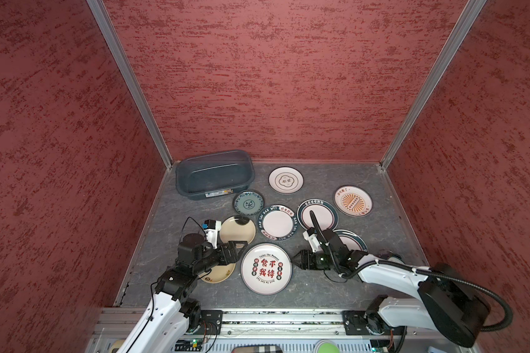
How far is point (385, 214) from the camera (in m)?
1.050
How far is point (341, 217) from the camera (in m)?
1.024
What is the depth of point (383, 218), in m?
1.035
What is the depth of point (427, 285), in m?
0.452
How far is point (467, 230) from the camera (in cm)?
76.4
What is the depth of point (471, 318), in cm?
42.4
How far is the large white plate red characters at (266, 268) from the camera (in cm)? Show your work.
True size ≈ 19.0 cm
Edge pixels: (248, 286), (284, 250)
Size in the image = √((284 − 248)² + (286 − 250)²) = 51 px
Focal length ≈ 230 px
Distance = focal length × true size ÷ size in the image = 230 × 19.0 ÷ 51 = 85.7 cm
